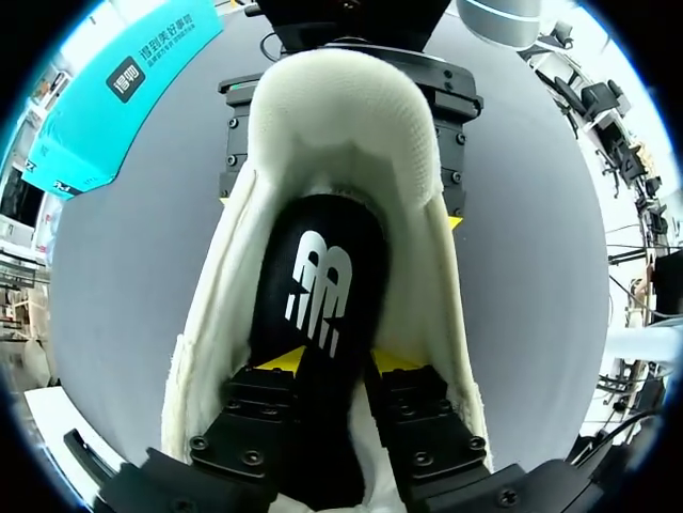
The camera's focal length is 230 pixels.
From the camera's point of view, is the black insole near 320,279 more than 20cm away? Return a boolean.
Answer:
false
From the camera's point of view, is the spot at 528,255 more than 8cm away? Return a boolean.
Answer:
true
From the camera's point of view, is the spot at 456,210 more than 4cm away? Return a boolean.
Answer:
true
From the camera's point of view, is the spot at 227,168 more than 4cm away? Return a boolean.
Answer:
true
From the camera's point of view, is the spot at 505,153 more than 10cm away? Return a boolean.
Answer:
true
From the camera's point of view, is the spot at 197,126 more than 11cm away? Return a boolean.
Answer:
true
